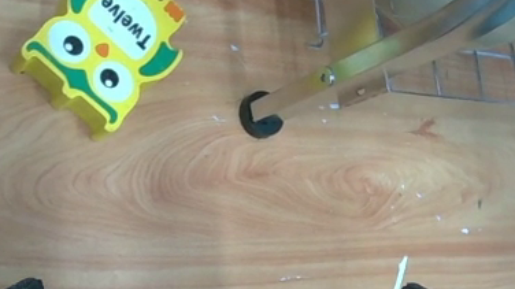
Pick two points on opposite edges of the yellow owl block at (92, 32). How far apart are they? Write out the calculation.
Real span ~ 4.6 cm
Edge pixels: (62, 4), (148, 84)
Span in the image = sqrt((148 - 62)**2 + (84 - 4)**2) = 117 px
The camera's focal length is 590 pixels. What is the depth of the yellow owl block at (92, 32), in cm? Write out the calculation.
Depth = focal length * real span / span in the image = 590 * 4.6 / 117 = 23.2 cm
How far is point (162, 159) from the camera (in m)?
0.271
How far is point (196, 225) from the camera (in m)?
0.277
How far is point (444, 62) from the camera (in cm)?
38.6
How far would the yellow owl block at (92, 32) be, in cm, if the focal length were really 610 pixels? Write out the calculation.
Depth = focal length * real span / span in the image = 610 * 4.6 / 117 = 24.0 cm
